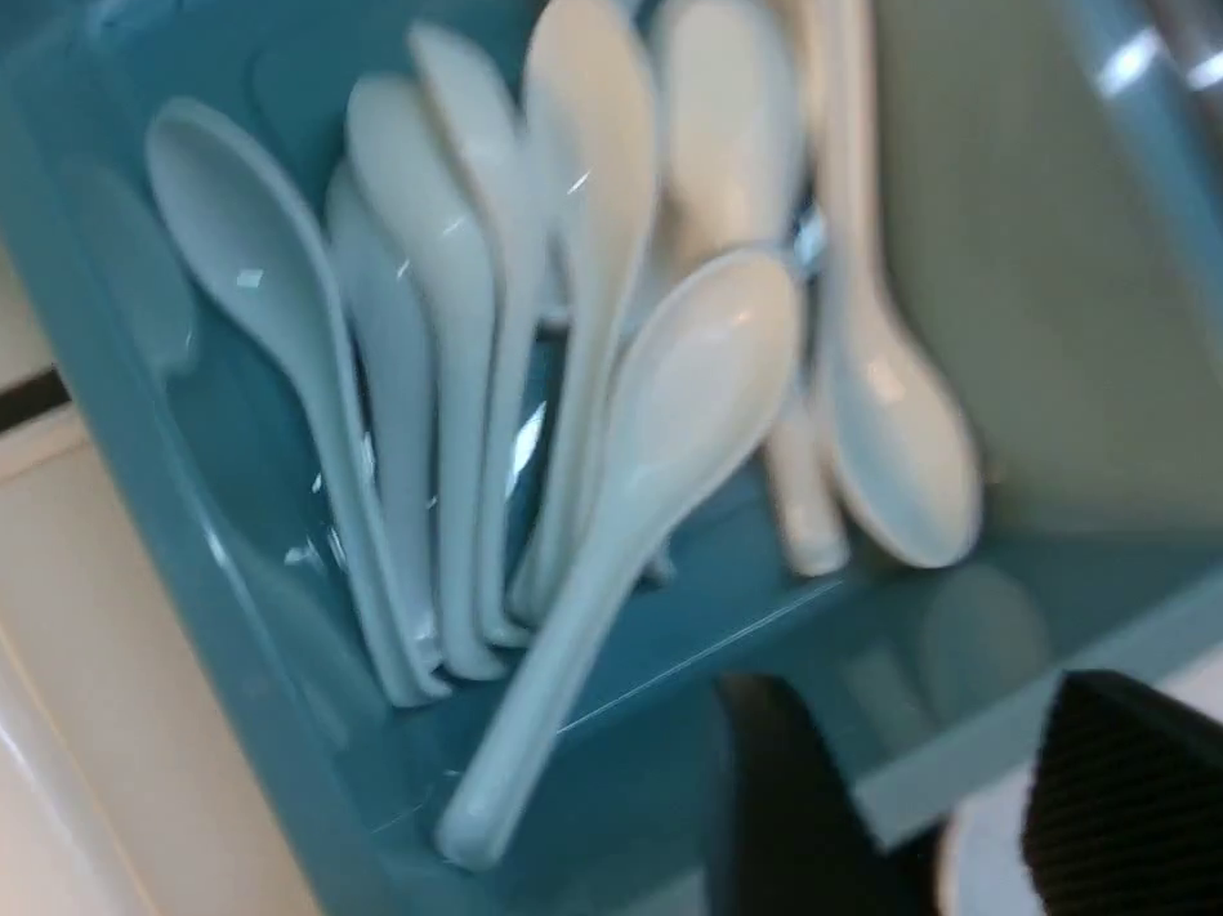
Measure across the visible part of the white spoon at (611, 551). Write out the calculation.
Real size ~ 15.1 cm
Edge pixels: (446, 856), (774, 251)
Size in pixels = sqrt((774 - 446)**2 + (856 - 251)**2) = 688 px
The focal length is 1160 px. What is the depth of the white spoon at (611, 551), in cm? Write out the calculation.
Depth = focal length * real size / size in pixels = 1160 * 15.1 / 688 = 25.5 cm
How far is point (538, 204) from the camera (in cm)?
27.3
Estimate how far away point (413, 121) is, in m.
0.27
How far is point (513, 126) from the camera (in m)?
0.27
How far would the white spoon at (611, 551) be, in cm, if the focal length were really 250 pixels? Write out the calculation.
Depth = focal length * real size / size in pixels = 250 * 15.1 / 688 = 5.5 cm
